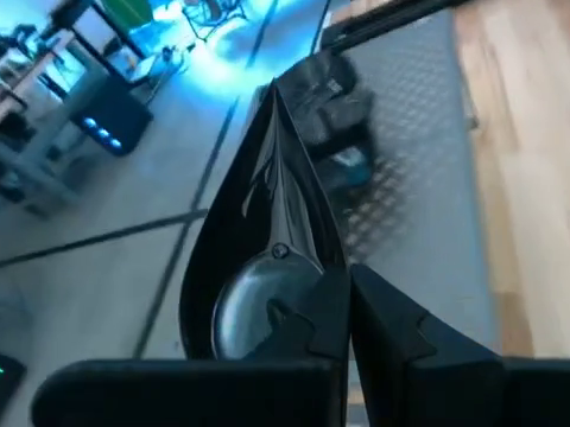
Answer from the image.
(1) What distance is there between the surface at column 181, row 170 and the surface at column 258, row 281 in metres?
Solution: 2.71
(2) Which is closer to where the photo was taken from, the surface at column 258, row 281 or the surface at column 565, row 80?
Solution: surface at column 258, row 281
(3) the depth at the surface at column 55, row 141 in metres?
Solution: 3.48
(4) How far into the scene is the surface at column 24, row 125, counting from the camera in metres?
Solution: 3.19
